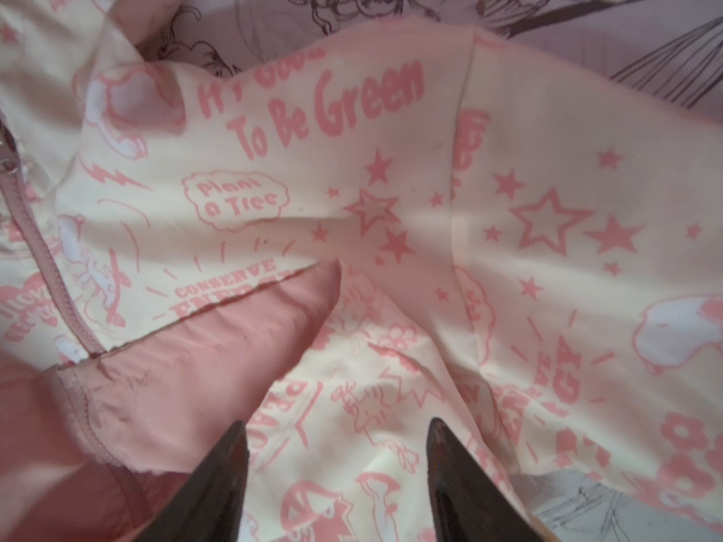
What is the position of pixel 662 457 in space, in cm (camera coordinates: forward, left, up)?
(12.5, -11.1, -6.5)

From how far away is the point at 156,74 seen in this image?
0.338 ft

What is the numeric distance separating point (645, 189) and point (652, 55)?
6.4 centimetres

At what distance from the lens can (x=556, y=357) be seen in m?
0.13

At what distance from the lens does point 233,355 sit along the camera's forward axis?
144 millimetres

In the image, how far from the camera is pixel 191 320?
13.9 centimetres

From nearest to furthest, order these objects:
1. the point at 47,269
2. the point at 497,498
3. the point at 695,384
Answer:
the point at 497,498 < the point at 695,384 < the point at 47,269

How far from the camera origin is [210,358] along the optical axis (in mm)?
148

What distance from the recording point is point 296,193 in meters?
0.12

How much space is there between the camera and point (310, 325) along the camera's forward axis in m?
0.14

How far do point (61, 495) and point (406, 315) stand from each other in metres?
0.24

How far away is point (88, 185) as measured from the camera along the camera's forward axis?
12.2 centimetres

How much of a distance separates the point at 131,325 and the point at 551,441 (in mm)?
207

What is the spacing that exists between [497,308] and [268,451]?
0.12 metres

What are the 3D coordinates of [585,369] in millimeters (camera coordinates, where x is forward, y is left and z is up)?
(129, -88, -36)

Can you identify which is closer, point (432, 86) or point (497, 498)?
point (497, 498)

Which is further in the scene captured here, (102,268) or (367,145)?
(102,268)

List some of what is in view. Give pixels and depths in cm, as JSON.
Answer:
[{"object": "slider", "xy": [1, 155], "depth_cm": 14.1}]
